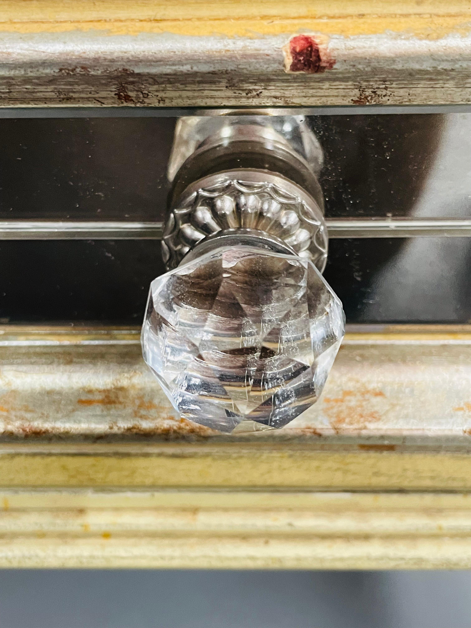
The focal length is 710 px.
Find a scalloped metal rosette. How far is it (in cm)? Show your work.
Pixel: (245, 214)
Edge pixels: (169, 214), (323, 217)
Apparent size = sqrt((323 - 169)**2 + (217 - 214)**2) = 154 px
Actual size ~ 2.5 cm
Distance from the camera = focal length * actual size / apparent size = 710 * 2.5 / 154 = 11.5 cm
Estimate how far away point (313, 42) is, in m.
0.099
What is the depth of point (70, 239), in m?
0.133
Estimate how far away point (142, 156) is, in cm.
11.9
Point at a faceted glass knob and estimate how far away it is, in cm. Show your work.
Pixel: (241, 336)
Edge pixels: (143, 347), (343, 324)
Apparent size = sqrt((343 - 143)**2 + (347 - 324)**2) = 201 px
Actual size ~ 3.0 cm
Distance from the camera = focal length * actual size / apparent size = 710 * 3.0 / 201 = 10.6 cm
